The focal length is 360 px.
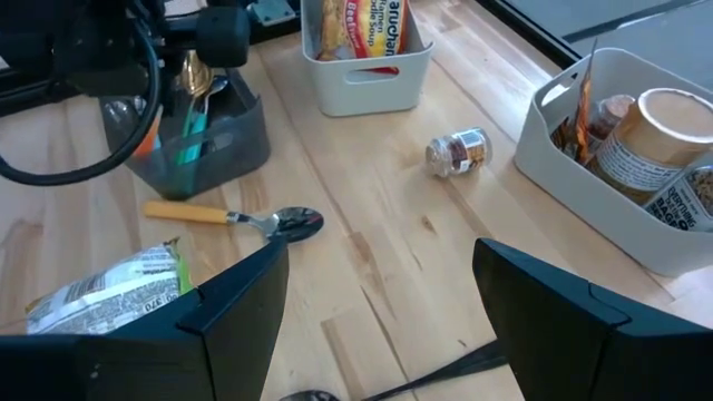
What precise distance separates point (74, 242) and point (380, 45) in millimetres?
395

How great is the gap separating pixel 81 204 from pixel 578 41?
223.8cm

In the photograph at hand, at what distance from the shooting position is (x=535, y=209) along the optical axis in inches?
13.86

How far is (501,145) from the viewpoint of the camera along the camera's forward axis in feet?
1.31

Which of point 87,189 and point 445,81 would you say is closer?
point 87,189

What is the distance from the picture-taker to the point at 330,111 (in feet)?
1.38

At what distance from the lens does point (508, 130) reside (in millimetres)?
411

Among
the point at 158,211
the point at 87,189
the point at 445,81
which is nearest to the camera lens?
the point at 158,211

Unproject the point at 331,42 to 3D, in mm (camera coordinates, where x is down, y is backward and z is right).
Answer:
(-195, -454, -29)

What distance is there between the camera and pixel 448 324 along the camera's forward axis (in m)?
0.29

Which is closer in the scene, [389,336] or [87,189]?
[389,336]

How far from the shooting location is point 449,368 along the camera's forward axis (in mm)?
275

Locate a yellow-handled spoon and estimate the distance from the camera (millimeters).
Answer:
[240, 218], 351 millimeters

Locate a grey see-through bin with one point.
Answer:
[202, 146]

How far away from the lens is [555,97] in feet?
1.15

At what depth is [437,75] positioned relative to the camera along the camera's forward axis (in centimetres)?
47.0

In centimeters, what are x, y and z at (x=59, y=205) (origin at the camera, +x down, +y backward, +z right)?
(0.7, -37.6, -30.9)

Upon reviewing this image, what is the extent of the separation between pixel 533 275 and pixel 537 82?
1.469 feet

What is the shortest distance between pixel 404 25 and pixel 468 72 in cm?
10.4
